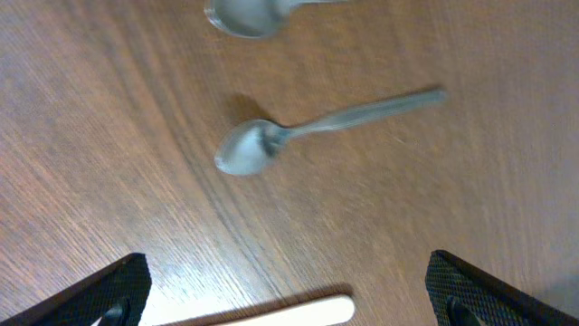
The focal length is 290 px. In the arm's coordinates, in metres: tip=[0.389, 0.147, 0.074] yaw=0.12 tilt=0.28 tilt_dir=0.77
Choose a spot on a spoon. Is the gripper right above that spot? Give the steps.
Spoon: at (258, 139)
Going straight down, the gripper lands at: (257, 181)
Gap right in the image: about 0.000 m
Gap up in the image: about 0.025 m
Image right, in the arm's axes = (cos(yaw), sin(yaw)) = (cos(0.12), sin(0.12)) = (0.993, 0.120)
Image up, in the arm's axes = (-sin(yaw), cos(yaw)) = (-0.120, 0.993)
Move = gap right * image right + gap up * image up = 0.000 * (0.993, 0.120) + 0.025 * (-0.120, 0.993) = (-0.003, 0.025) m
New position = tip + move = (0.389, 0.147) + (-0.003, 0.025) = (0.386, 0.172) m
Length of the move = sqrt((-0.003)^2 + 0.025^2) = 0.025 m
Lined up (within 0.02 m)? 0.025 >= 0.02, so no
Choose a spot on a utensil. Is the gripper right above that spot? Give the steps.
Utensil: at (327, 311)
Going straight down, the gripper lands at: (257, 181)
Gap right in the image: about 0.048 m
Gap up in the image: about -0.104 m
Image right, in the arm's axes = (cos(yaw), sin(yaw)) = (cos(0.12), sin(0.12)) = (0.993, 0.120)
Image up, in the arm's axes = (-sin(yaw), cos(yaw)) = (-0.120, 0.993)
Move = gap right * image right + gap up * image up = 0.048 * (0.993, 0.120) + (-0.104) * (-0.120, 0.993) = (0.060, -0.098) m
New position = tip + move = (0.389, 0.147) + (0.060, -0.098) = (0.449, 0.049) m
Length of the move = sqrt(0.060^2 + (-0.098)^2) = 0.115 m
Lined up (within 0.02 m)? 0.115 >= 0.02, so no
